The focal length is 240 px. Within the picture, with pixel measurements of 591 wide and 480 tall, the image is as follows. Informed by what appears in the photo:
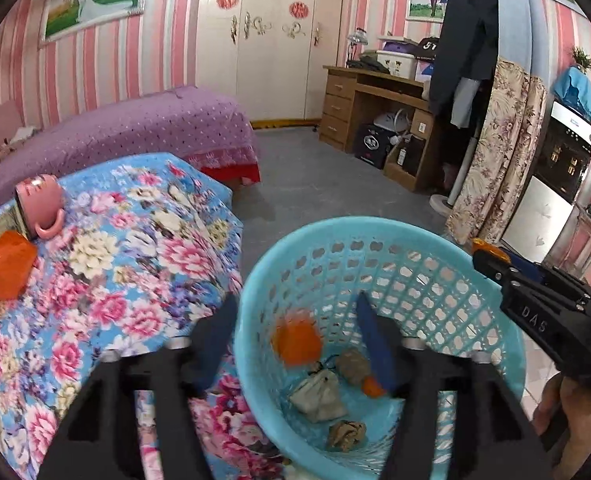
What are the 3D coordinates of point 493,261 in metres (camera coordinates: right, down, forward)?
(0.153, 0.018, 0.141)

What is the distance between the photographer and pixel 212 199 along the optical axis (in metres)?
0.364

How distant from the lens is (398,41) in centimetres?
136.2

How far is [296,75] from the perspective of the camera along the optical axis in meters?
2.163

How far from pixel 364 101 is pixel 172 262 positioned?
2013 mm

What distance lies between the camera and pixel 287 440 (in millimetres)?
91

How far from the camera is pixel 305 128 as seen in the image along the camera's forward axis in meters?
2.527

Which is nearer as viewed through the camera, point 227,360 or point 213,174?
point 227,360

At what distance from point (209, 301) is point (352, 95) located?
6.516 feet

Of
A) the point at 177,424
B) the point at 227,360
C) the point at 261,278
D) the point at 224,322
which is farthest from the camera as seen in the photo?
the point at 261,278

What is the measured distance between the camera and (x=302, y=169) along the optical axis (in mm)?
1612

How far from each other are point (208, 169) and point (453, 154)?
152.6 cm

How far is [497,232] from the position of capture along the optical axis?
0.882 m

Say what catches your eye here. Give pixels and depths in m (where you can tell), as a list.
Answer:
- wooden desk [378,103]: 1.728 m
- light blue plastic basket [432,237]: 0.236 m
- orange wrapper [3,269]
- pink mug [41,205]
- orange peel [297,338]
- floral blue cover [110,277]: 0.161 m

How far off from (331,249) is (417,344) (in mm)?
182

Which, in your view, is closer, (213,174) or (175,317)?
(175,317)

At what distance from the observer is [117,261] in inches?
6.78

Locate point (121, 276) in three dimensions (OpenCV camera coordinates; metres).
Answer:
(-0.145, 0.031, 0.164)
